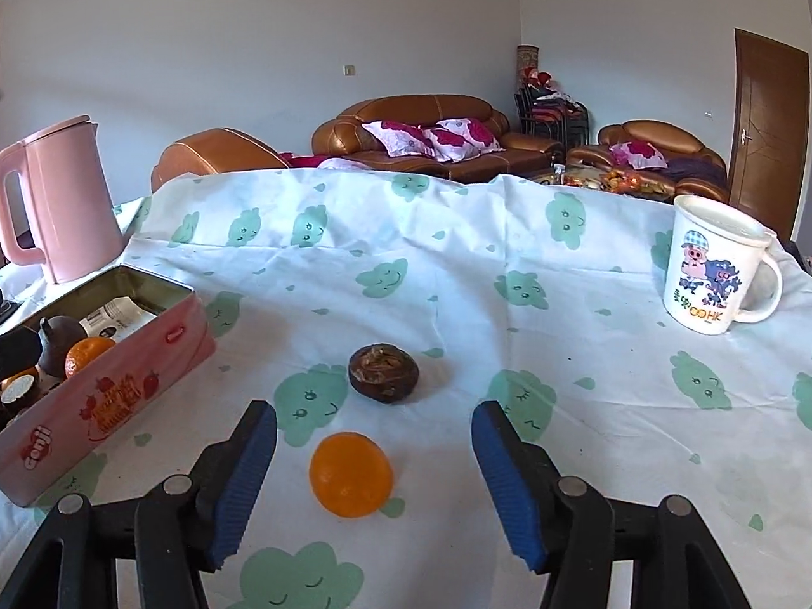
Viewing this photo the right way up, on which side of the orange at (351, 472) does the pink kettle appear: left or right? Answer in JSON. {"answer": "left"}
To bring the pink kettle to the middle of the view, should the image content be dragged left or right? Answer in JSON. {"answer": "right"}
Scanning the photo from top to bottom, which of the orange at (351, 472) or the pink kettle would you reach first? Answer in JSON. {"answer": "the pink kettle"}
